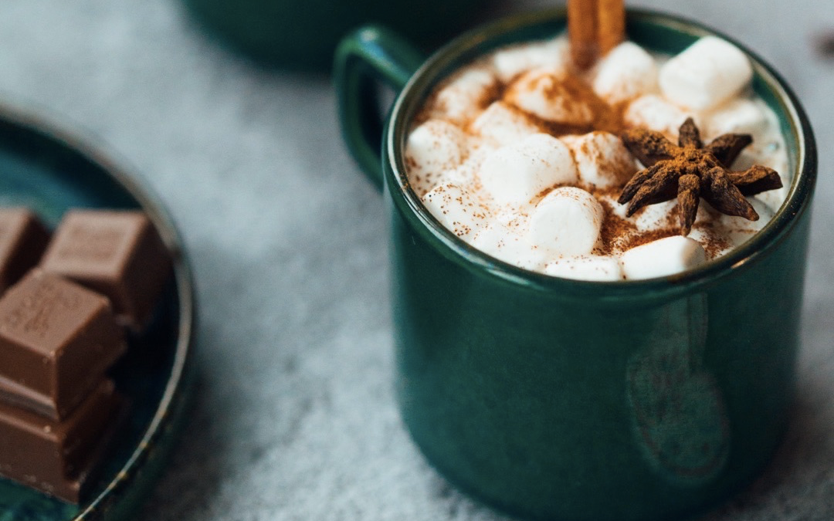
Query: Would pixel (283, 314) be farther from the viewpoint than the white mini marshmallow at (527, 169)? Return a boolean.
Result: True
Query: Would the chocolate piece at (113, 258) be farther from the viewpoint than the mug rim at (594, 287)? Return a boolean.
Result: True
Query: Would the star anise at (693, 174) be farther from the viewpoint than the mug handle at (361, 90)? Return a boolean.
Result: False
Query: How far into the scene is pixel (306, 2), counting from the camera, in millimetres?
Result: 376 millimetres
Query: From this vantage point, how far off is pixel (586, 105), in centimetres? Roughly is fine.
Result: 30 centimetres
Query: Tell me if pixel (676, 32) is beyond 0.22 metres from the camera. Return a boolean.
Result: True
